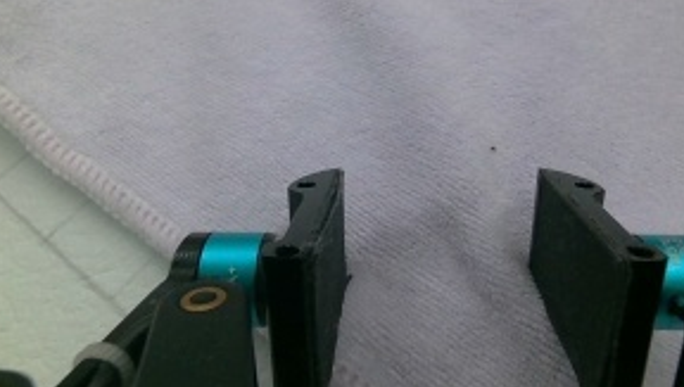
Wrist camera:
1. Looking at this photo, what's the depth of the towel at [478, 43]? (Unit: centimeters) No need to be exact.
The towel at [478, 43] sits about 14 cm away.
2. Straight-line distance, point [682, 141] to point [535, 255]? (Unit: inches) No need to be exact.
It's about 2 in.
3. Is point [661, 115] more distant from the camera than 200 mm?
no
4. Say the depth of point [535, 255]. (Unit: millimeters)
94 mm from the camera.
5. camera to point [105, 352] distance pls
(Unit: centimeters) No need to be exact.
Around 7 cm.
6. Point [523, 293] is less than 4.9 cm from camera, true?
no
